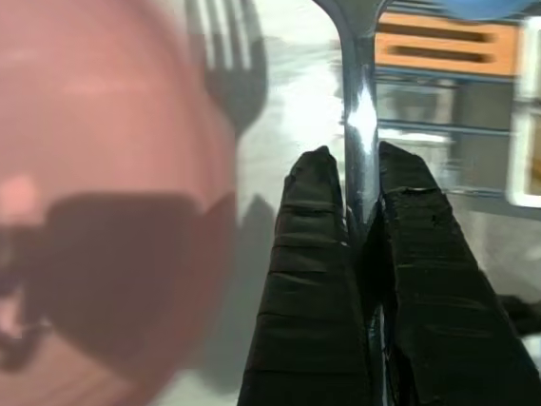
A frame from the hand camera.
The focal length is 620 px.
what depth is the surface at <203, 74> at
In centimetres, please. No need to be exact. Roughly 21 cm.
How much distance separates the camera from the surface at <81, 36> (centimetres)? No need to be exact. Roughly 21 cm.
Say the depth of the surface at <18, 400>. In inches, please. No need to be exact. Roughly 9 in.
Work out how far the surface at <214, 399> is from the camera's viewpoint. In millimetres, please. Roughly 227 mm.
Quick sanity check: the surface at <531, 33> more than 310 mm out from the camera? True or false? True.
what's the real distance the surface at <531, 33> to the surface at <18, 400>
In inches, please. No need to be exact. Roughly 19 in.
